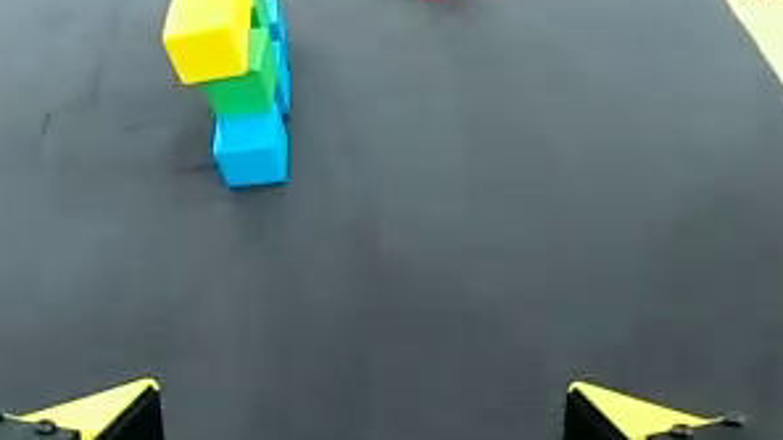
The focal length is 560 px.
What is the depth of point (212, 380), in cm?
22.9
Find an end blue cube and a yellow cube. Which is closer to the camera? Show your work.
End blue cube: pixel (249, 143), depth: about 26.1 cm
Yellow cube: pixel (209, 17), depth: about 22.7 cm
Depths: 22.7 < 26.1
Closer to the camera: yellow cube
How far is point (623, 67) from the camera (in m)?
0.313
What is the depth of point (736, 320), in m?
0.219
